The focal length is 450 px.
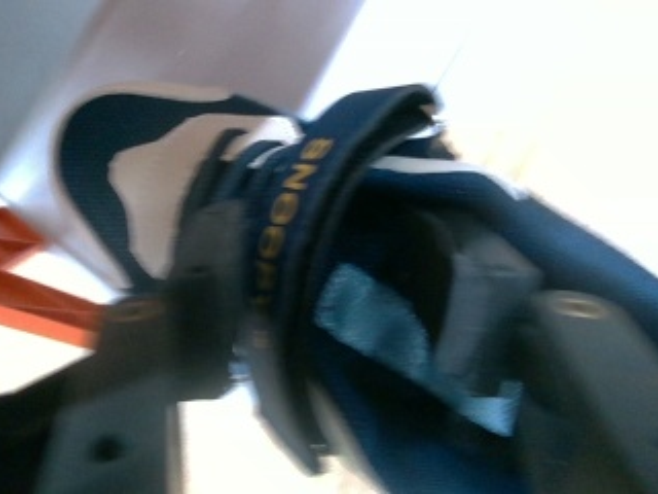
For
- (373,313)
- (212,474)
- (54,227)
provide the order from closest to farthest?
1. (373,313)
2. (212,474)
3. (54,227)

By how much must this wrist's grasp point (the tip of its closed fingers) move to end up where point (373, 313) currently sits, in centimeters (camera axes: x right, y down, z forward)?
(1.4, 2.1, 0.4)

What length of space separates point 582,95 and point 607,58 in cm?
1.7

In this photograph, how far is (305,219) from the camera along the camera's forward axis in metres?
0.09

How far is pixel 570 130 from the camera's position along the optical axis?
0.580 ft

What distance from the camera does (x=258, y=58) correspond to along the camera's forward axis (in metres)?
0.20

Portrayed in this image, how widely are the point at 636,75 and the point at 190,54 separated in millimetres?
190

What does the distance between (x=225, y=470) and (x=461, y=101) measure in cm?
18.5

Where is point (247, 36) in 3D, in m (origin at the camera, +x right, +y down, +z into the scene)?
(-0.039, -0.100, 0.208)

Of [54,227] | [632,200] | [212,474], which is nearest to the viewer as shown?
[632,200]

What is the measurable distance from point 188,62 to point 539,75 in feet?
0.52

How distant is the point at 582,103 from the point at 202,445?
0.21 m

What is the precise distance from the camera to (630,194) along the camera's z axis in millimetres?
169

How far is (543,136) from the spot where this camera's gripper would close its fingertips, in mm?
118

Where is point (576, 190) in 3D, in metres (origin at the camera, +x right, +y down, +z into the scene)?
(0.092, -0.021, 0.173)

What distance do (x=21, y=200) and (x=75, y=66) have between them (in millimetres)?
78

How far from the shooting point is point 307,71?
198 millimetres

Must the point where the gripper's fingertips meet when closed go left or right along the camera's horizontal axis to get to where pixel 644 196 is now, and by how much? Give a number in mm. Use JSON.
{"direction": "right", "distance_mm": 116}

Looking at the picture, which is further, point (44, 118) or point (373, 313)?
point (44, 118)

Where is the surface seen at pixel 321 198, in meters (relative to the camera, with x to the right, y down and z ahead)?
(-0.002, -0.010, 0.094)

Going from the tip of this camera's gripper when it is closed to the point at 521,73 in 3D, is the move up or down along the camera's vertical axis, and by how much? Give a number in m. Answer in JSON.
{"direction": "up", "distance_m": 0.065}

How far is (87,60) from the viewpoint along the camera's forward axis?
23.1 centimetres

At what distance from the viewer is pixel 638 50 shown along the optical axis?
175 millimetres

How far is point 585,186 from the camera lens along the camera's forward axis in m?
0.17

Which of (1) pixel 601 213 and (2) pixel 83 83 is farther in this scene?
(2) pixel 83 83

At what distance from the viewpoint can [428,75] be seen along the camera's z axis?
186 mm

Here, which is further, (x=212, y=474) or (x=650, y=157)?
(x=212, y=474)
